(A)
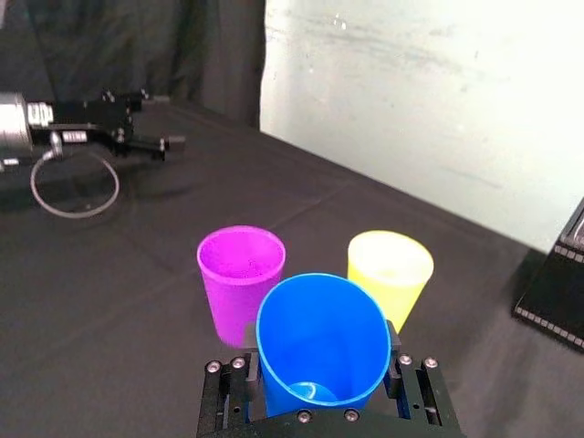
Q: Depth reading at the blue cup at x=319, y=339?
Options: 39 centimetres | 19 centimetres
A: 19 centimetres
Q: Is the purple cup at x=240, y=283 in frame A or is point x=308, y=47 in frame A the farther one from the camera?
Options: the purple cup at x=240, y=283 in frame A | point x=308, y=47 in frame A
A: point x=308, y=47 in frame A
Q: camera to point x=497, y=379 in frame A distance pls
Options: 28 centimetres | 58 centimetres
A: 28 centimetres
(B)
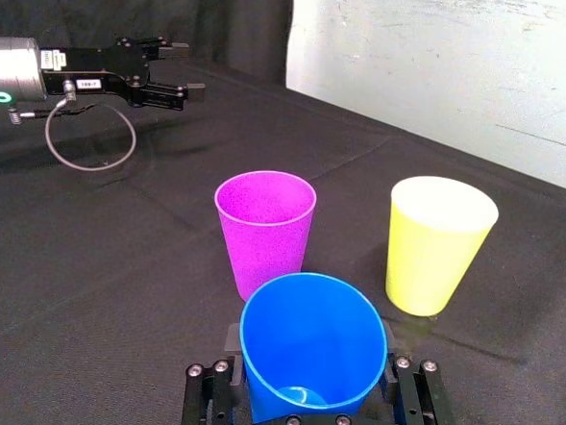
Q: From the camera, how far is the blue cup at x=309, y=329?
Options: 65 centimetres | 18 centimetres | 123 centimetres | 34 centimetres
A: 18 centimetres
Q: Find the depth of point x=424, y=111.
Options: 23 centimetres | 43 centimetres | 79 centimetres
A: 79 centimetres
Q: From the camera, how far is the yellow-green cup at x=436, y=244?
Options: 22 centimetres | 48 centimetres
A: 22 centimetres
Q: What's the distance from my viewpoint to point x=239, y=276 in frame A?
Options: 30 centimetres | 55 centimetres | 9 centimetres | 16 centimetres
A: 30 centimetres
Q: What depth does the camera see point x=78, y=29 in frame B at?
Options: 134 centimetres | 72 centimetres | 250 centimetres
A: 72 centimetres
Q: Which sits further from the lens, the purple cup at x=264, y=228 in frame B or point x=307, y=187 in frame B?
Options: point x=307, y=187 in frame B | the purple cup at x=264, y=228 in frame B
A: point x=307, y=187 in frame B
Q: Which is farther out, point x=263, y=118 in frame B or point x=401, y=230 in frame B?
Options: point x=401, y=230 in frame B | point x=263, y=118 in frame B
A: point x=263, y=118 in frame B
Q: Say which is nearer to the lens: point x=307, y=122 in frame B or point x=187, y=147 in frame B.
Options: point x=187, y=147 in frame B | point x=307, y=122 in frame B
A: point x=187, y=147 in frame B
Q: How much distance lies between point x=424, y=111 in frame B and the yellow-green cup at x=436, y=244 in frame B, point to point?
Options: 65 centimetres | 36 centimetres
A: 65 centimetres
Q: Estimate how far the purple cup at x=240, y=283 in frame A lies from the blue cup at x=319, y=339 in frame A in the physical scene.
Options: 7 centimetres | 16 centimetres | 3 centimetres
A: 7 centimetres
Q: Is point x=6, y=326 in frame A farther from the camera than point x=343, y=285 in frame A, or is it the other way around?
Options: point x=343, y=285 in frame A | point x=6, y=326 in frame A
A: point x=6, y=326 in frame A
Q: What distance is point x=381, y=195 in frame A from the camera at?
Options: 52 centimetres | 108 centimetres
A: 52 centimetres
